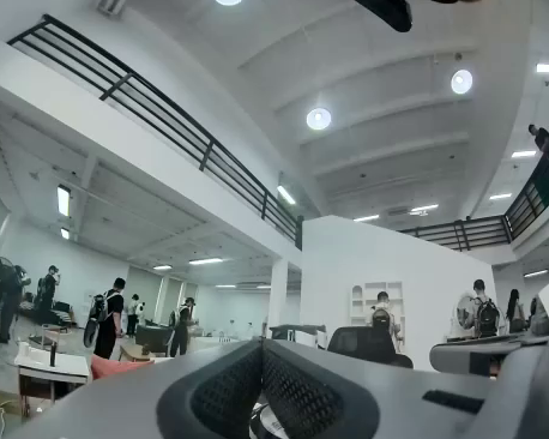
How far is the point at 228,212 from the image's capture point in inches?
103.46

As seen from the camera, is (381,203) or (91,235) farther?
(381,203)

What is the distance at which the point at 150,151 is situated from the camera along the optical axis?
1.743m

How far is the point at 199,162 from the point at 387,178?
655.9 cm

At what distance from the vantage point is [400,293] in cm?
292.1

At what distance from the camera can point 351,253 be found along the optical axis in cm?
389.6

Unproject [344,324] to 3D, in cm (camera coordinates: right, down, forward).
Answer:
(144.8, 204.6, 315.5)

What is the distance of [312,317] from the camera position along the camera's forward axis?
141.16 inches

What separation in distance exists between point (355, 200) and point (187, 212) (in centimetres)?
683.1

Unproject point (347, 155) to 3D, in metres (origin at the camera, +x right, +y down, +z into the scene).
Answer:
(2.477, -2.232, 6.048)

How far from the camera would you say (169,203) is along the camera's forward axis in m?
2.566

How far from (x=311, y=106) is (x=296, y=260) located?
424.9 cm

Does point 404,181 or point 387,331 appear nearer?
point 387,331

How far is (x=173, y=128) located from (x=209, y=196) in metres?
1.141

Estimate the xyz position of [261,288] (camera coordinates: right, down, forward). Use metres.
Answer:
(-0.479, 2.720, 6.814)

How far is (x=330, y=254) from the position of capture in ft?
13.659

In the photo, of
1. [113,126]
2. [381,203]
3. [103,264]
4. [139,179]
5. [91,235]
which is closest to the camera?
[113,126]

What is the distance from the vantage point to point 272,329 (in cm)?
256.9

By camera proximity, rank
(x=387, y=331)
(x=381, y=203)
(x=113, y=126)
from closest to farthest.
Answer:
(x=387, y=331) → (x=113, y=126) → (x=381, y=203)

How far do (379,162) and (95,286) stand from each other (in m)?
10.249

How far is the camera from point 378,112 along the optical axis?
4655mm

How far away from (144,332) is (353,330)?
16.252ft
